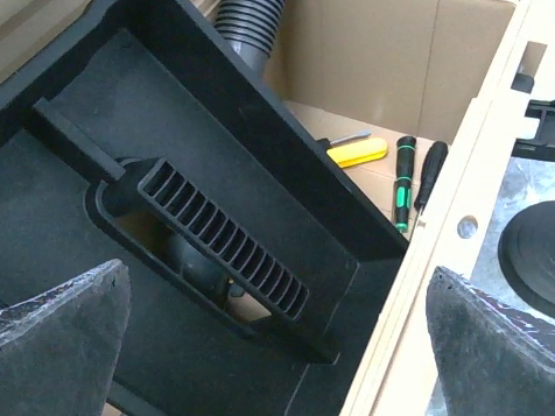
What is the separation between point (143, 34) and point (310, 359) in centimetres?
24.6

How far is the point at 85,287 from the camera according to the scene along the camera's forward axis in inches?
4.69

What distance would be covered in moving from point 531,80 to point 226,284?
244 mm

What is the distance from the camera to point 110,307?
0.436ft

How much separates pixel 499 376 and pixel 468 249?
0.459 ft

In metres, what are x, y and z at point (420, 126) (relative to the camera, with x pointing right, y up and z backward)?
(0.135, 0.076, -0.468)

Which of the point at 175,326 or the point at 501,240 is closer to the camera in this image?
the point at 175,326

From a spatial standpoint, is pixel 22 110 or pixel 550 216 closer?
pixel 22 110

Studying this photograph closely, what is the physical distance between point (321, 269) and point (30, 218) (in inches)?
8.06

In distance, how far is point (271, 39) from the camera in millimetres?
372

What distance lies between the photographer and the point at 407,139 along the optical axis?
468 mm

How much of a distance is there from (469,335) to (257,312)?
0.258 m

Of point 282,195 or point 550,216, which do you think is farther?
point 550,216

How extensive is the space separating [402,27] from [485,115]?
0.546 feet

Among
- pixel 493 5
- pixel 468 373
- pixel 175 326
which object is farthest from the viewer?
pixel 493 5

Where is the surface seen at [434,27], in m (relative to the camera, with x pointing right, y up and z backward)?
(0.123, 0.141, -0.388)

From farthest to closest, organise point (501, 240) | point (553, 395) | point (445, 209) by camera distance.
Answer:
point (501, 240) → point (445, 209) → point (553, 395)

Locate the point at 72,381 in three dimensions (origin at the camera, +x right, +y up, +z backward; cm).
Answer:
(-4.5, -3.8, -11.2)

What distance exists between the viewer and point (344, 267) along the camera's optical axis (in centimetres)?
39.9

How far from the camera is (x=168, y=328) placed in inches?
12.13

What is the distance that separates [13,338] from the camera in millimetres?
89

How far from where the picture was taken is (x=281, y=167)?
14.22 inches

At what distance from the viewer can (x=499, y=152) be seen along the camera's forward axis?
0.255 meters
